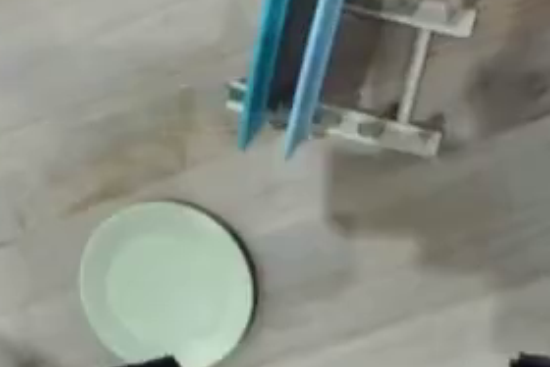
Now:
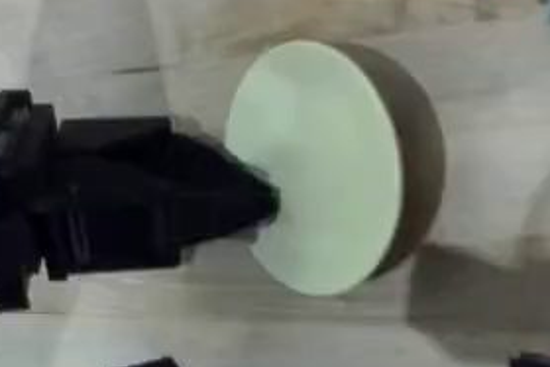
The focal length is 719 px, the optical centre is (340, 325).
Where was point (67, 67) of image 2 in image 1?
out of view
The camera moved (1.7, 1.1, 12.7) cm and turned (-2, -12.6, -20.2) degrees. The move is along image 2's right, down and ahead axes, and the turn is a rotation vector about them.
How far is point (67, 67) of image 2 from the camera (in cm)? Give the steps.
Match in image 1: out of view, so can't triangulate
Estimated depth ≈ 40.2 cm
